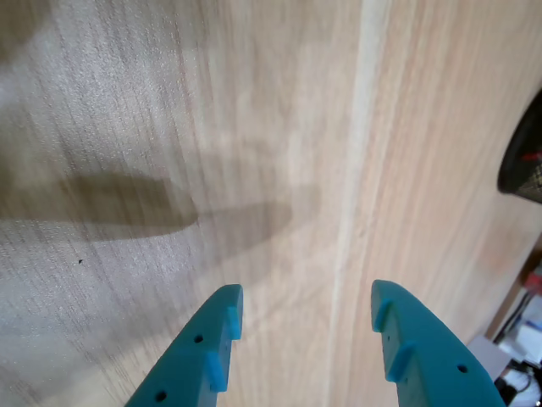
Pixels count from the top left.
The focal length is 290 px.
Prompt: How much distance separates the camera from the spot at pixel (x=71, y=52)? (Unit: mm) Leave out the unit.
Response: 86

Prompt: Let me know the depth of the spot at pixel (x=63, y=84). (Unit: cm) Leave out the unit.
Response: 8.8

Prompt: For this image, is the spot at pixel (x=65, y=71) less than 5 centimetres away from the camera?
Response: no

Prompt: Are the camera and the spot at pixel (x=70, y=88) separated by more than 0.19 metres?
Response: no

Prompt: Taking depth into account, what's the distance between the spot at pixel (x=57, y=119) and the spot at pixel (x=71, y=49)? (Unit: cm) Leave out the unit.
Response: 2.1

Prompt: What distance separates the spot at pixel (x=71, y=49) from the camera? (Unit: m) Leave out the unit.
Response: 0.085

